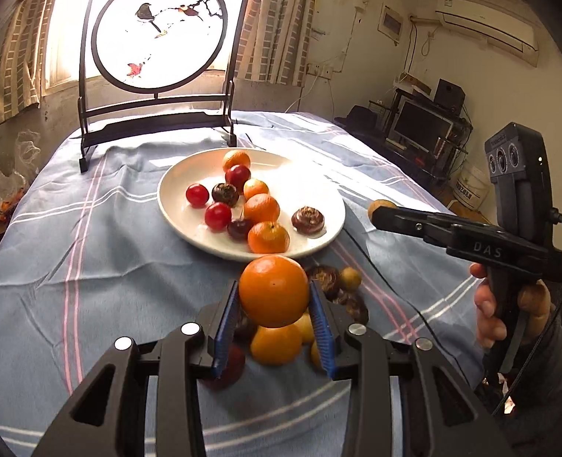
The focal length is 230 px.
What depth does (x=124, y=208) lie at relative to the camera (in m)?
0.247

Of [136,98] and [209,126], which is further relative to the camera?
[136,98]

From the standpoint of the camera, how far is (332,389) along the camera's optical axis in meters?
0.154

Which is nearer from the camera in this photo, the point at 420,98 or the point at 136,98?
the point at 136,98

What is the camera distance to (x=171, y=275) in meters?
0.200

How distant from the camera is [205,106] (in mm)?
1051

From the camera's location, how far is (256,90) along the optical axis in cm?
108.7

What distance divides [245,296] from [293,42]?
123.7 cm

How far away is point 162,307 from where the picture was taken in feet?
0.589

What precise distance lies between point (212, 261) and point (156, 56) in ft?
1.445

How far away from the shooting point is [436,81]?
3.626 ft

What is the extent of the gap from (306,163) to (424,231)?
1.262 ft

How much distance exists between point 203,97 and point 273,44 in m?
0.731

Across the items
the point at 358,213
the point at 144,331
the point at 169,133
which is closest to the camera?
the point at 144,331

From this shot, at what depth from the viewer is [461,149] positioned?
0.944 m

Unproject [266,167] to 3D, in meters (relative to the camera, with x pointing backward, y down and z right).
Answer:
(-0.395, -0.108, -0.026)

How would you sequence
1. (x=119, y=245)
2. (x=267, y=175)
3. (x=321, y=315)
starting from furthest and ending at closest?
(x=267, y=175), (x=119, y=245), (x=321, y=315)

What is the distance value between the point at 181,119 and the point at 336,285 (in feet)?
1.577

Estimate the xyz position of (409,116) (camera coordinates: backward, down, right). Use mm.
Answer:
(-1348, -836, 964)

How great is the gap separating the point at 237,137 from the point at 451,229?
0.529m

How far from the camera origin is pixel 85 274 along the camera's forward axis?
174 mm

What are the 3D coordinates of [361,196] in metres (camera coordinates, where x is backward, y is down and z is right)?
(-0.425, -0.063, 0.159)

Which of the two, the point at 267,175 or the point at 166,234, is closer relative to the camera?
the point at 166,234
